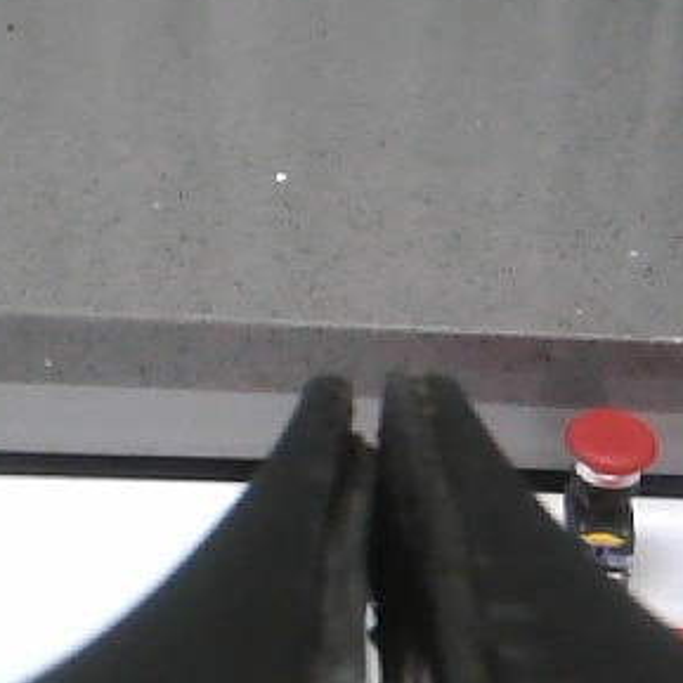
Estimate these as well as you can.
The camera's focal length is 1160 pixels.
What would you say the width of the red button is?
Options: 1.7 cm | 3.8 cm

3.8 cm

